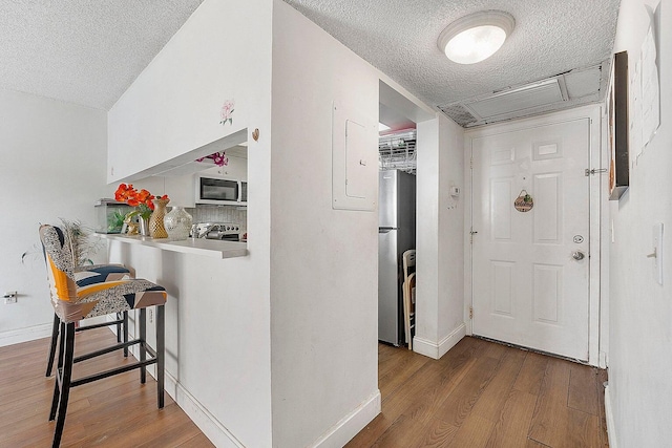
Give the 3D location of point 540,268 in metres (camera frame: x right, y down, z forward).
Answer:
(1.85, 0.40, 2.72)

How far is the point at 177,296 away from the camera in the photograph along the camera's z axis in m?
1.91

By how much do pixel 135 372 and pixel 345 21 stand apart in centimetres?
279

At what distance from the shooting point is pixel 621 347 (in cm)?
129

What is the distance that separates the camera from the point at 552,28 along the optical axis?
1.56 metres

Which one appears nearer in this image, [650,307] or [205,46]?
[650,307]

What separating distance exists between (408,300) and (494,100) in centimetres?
186

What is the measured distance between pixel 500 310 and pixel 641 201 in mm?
2333

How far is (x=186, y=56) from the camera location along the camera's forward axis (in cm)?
176

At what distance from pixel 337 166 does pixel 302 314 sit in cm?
77

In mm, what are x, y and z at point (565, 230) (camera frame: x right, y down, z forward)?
(1987, 55, 2607)

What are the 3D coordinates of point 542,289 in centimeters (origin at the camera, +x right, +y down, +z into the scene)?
(186, 59, 271)

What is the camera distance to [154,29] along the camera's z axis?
71.0 inches

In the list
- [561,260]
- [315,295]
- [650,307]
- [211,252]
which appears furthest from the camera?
[561,260]

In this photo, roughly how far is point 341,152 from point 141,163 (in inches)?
68.8

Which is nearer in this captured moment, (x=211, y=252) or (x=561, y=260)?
(x=211, y=252)

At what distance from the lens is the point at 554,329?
2645 mm

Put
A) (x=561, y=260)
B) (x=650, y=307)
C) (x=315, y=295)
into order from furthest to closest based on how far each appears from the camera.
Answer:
1. (x=561, y=260)
2. (x=315, y=295)
3. (x=650, y=307)

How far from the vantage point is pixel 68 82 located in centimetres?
253

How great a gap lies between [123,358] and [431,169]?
10.1 feet

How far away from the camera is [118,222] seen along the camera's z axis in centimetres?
284

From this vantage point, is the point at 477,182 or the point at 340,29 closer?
the point at 340,29

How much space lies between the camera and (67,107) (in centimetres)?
302
